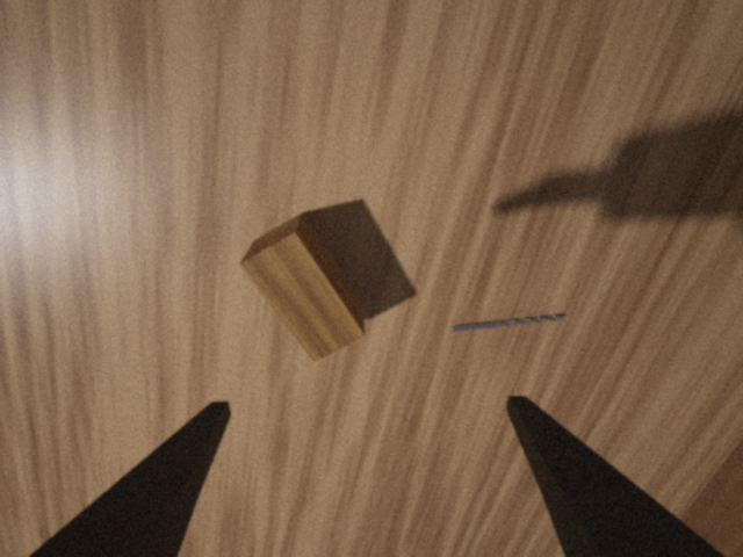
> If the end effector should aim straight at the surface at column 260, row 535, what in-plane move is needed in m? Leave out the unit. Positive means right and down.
(-0.074, +0.204)
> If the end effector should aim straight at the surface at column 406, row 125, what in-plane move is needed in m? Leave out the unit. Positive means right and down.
(+0.017, -0.059)
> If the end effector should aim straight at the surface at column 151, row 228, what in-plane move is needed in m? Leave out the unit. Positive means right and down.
(-0.098, -0.015)
